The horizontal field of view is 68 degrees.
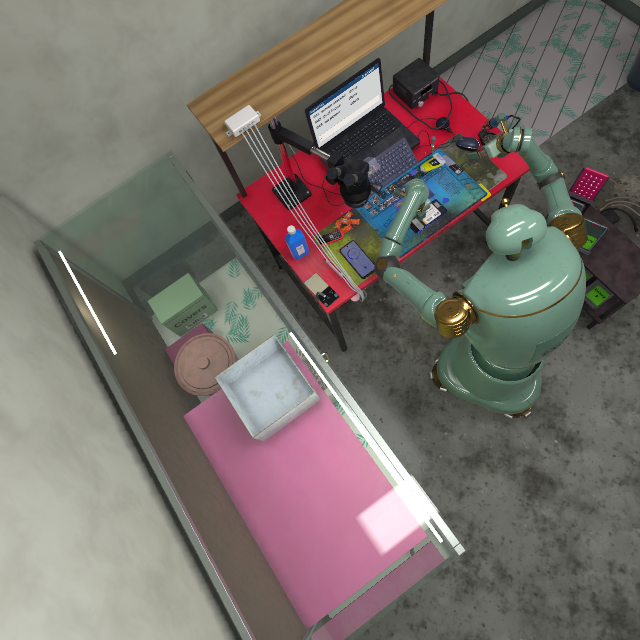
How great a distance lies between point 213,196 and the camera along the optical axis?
106.97 inches

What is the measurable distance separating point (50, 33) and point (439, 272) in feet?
6.649

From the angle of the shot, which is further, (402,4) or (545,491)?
(545,491)

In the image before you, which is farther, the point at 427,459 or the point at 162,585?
the point at 427,459

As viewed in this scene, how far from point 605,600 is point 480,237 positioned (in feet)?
6.008

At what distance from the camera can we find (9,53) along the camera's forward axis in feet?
5.204

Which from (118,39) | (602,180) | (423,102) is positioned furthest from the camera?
(423,102)

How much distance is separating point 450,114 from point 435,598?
2174 millimetres

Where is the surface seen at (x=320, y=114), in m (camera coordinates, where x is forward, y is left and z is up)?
(1.889, -0.002, 0.825)

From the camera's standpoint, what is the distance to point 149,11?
1.743 metres

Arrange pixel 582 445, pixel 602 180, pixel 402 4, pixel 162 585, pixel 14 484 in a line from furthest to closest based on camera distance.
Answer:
1. pixel 582 445
2. pixel 602 180
3. pixel 402 4
4. pixel 162 585
5. pixel 14 484

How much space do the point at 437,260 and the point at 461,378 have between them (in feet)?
2.656

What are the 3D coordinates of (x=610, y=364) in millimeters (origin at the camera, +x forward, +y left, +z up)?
(2356, -1454, -223)

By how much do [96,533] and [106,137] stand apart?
1.646 metres

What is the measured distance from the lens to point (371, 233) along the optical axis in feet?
6.359

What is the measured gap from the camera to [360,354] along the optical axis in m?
2.556

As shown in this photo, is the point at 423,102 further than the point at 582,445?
No

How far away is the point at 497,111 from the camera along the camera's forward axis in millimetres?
2923

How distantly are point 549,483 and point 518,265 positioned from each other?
1.330 m

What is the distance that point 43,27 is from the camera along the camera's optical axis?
158.6 cm

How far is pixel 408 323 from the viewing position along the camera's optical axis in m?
2.573

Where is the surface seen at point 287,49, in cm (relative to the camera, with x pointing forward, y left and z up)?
(160.9, 11.1, 92.5)

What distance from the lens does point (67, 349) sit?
156.7 cm
